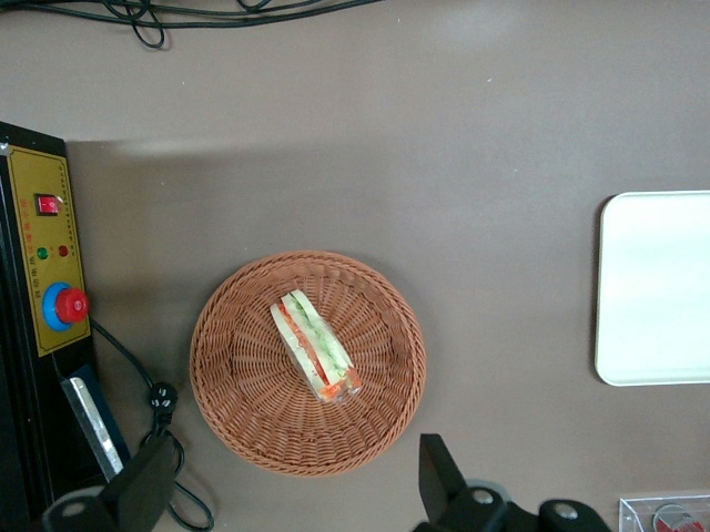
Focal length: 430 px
> Along the viewing direction, how far away is the surface at 595,428?
(A) 0.305 m
(B) 0.603 m
B
> The surface at 669,121: how much farther than the surface at 456,501?
(A) 0.774 m
(B) 0.459 m
B
> Based on this photo, what's the distance between the surface at 669,121 and the surface at 595,428?
(A) 0.429 m
(B) 0.666 m
A
> I'd like the distance from the camera to the surface at 578,318.
(A) 0.390 m
(B) 0.259 m
(C) 0.172 m
(D) 0.588 m
D
> Distance, the surface at 407,124 to the surface at 391,280?
(A) 1.366 m
(B) 0.388 m
(C) 0.728 m
(D) 0.206 m
D
> What's the distance from my viewpoint to the surface at 534,499?
(A) 0.385 m
(B) 0.242 m
(C) 0.612 m
C
